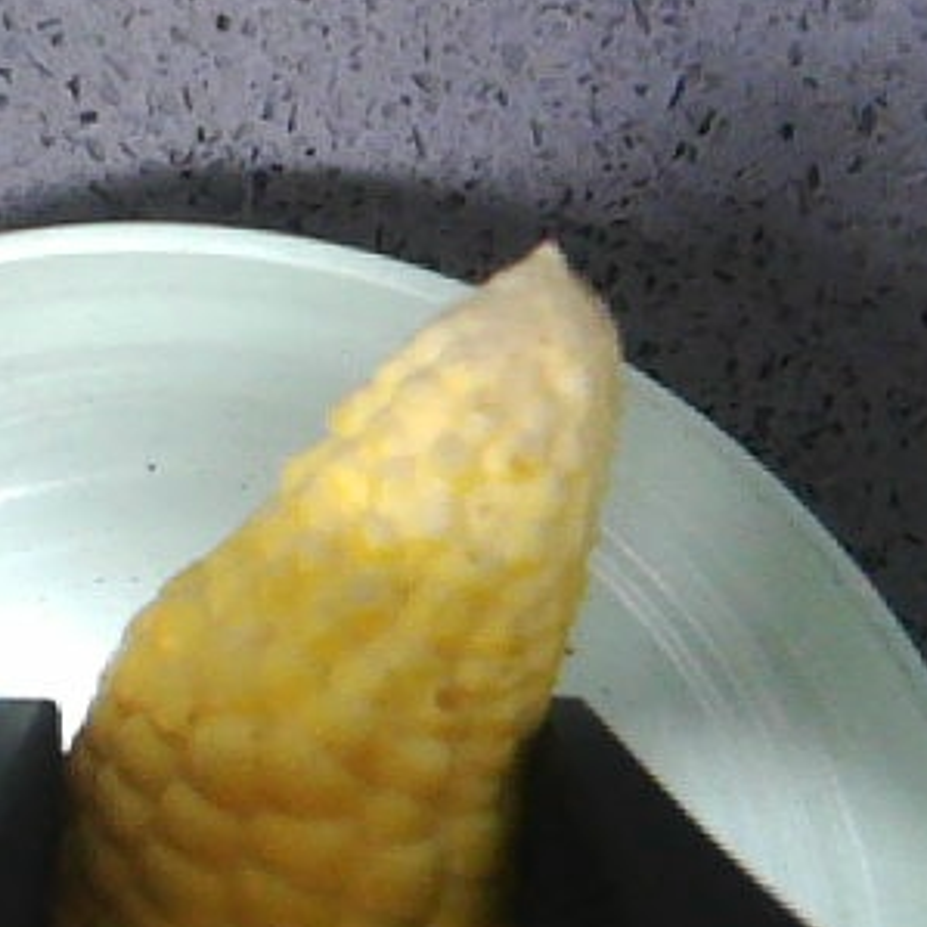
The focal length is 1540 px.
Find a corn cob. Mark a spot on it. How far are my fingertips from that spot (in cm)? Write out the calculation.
Where the fingertips would meet: at (293, 815), depth ≈ 12.0 cm
Corn cob: at (280, 894), depth ≈ 10.6 cm
Ahead = object depth − fingertip depth = 10.6 − 12.0 = -1.4 cm
Right of the fingertips ≈ -0.1 cm
Down from the fingertips ≈ 0.2 cm
Total distance = √(ahead² + right² + down²) = √((-1.4)² + (-0.1)² + 0.2²) = 1.4 cm
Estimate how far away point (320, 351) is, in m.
0.174
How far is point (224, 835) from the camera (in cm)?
10.6
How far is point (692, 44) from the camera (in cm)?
19.2
